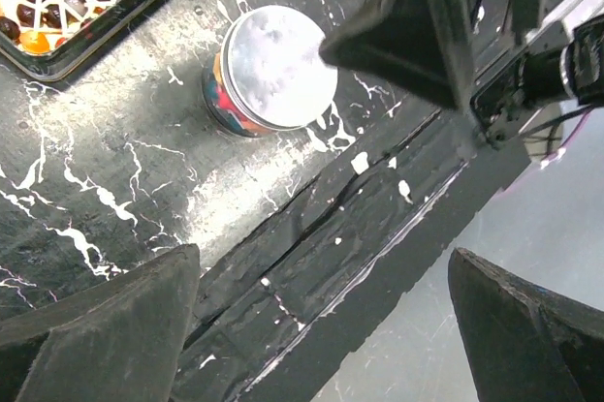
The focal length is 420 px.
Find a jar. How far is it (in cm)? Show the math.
Position in the image: (276, 66)
Edge pixels: (246, 14), (285, 129)
Size in the image = √((285 - 246)² + (129 - 14)²) = 121 px
Actual size ≈ 7.8 cm
Distance from the camera = focal length × actual size / size in the image = 420 × 7.8 / 121 = 27.1 cm
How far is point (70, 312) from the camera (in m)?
0.09
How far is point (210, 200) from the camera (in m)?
0.33
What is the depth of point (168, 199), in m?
0.32
